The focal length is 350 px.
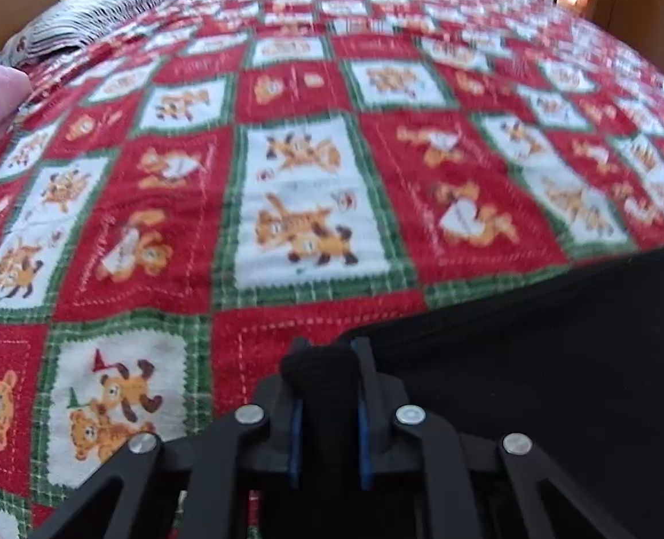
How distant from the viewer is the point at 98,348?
13.1cm

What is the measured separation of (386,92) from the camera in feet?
0.858

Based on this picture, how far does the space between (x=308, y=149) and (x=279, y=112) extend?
0.185ft

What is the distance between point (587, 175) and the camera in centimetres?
22.5

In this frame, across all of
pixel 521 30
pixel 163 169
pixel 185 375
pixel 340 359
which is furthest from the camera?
pixel 521 30

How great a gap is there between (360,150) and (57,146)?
0.270 meters

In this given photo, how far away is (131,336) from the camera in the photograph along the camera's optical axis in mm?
135

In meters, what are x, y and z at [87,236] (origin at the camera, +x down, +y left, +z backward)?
(-0.018, 0.144, -0.170)

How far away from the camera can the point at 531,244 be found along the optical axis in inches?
6.70

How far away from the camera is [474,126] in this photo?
24.0 centimetres

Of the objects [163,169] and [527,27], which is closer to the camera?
[163,169]

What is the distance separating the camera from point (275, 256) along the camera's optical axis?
0.542ft

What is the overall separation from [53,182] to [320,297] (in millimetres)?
230

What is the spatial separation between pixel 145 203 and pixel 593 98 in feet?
1.652

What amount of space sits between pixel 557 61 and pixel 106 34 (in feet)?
2.711

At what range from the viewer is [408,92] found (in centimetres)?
26.3

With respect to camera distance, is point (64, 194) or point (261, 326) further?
point (64, 194)

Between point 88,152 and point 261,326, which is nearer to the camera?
point 261,326

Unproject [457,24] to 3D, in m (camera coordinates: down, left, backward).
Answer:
(-0.394, -0.205, -0.438)

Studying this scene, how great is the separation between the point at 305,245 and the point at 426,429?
115mm

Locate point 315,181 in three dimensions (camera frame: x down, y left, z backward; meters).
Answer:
(-0.051, 0.009, -0.198)

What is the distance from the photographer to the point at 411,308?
0.149m

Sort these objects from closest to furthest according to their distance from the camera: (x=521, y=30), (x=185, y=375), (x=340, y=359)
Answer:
(x=340, y=359)
(x=185, y=375)
(x=521, y=30)
